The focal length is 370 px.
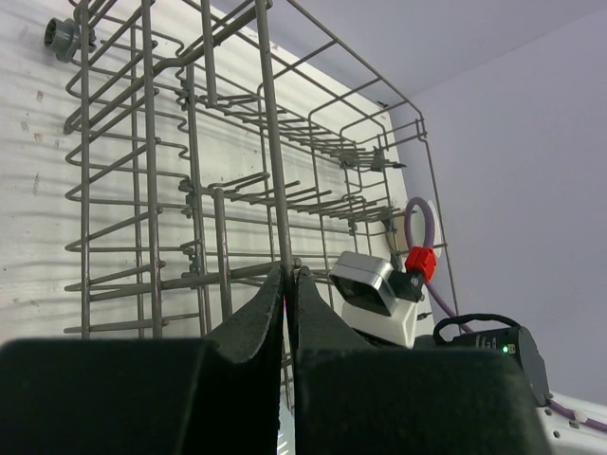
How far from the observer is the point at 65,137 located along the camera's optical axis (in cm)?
31.1

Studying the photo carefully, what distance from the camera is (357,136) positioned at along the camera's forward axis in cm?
74.4

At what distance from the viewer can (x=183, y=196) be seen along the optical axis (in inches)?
15.36

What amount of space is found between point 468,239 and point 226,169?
66.4 centimetres

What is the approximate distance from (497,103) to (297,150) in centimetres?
56.2

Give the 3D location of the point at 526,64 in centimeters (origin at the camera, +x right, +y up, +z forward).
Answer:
(48.3, 36.8, 81.2)

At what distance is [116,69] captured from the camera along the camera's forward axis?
1.175 feet

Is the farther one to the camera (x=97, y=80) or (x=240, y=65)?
(x=240, y=65)

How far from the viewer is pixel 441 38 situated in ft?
2.302

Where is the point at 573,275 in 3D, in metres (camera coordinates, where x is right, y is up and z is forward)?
(0.555, -0.094, 0.770)

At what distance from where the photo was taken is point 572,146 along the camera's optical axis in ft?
2.516

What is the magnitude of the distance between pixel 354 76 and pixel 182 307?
0.598 m

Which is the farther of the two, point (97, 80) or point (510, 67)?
point (510, 67)

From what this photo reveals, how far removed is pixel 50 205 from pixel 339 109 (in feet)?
1.763

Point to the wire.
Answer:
(272,142)

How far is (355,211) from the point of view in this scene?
0.635 meters

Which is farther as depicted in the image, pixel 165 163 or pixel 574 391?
pixel 574 391

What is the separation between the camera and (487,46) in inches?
30.45
